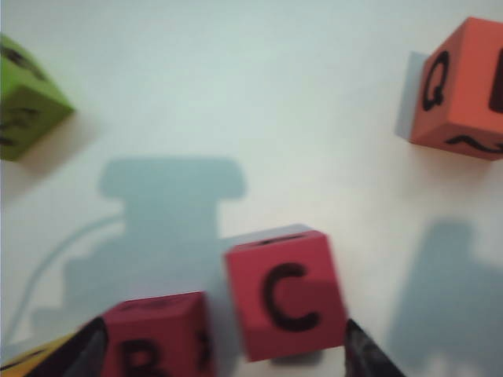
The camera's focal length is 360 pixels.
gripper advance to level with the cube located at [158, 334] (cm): 5.0
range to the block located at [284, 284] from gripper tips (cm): 7.4
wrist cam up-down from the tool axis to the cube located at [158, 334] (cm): 6.3 down
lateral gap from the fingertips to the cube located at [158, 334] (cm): 3.9 to the left
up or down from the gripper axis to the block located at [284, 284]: down
